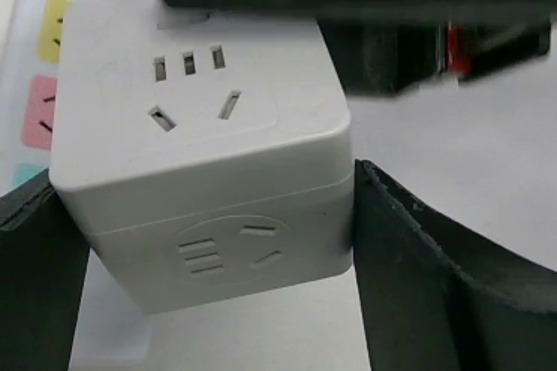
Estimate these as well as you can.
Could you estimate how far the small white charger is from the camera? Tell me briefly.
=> From the lens, the small white charger is about 10.9 cm away.
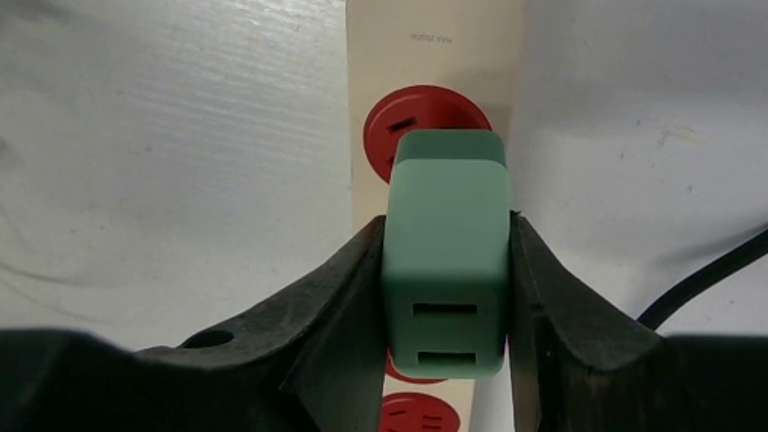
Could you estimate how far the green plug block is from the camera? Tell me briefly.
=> From the lens, the green plug block is about 12.2 cm away.
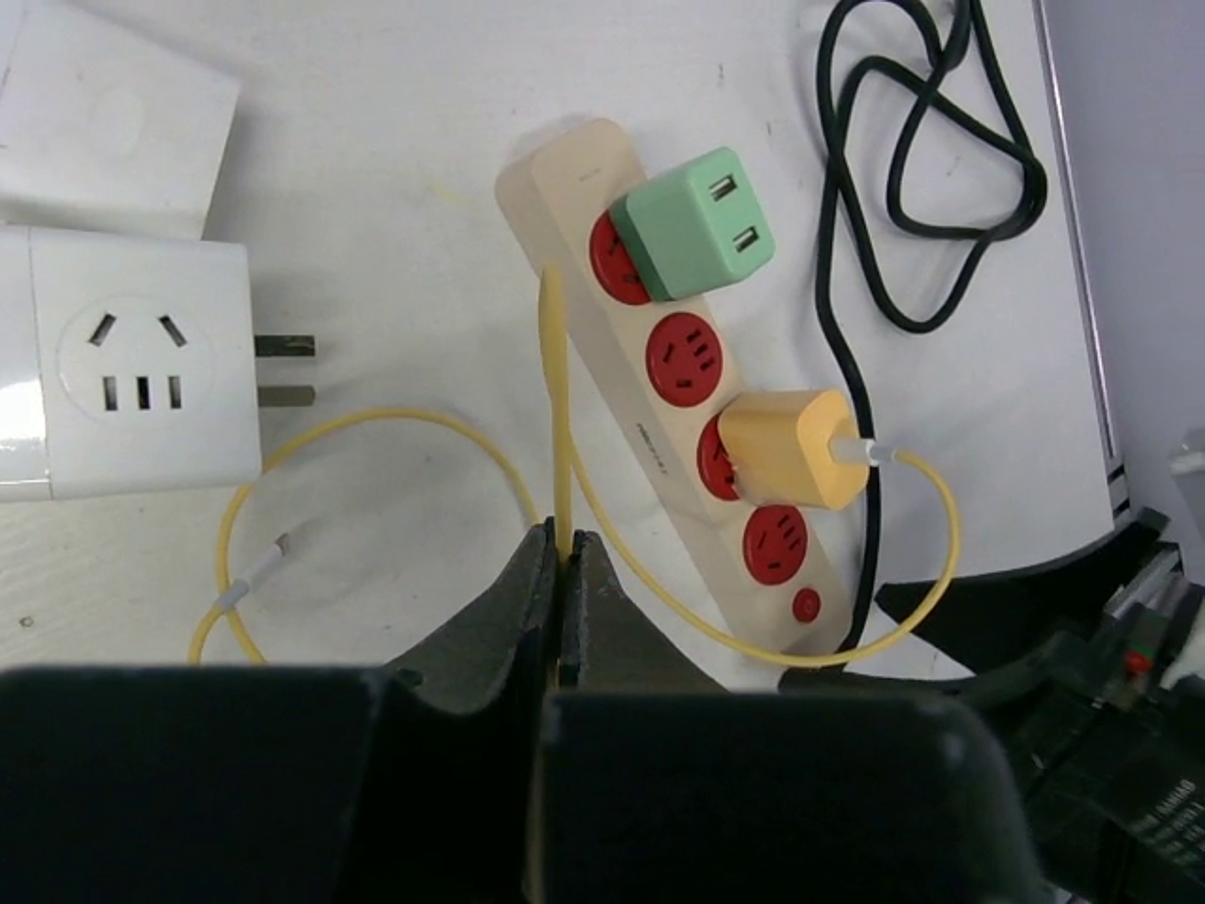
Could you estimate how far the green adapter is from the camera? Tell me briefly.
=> From the lens, the green adapter is about 23.6 cm away.
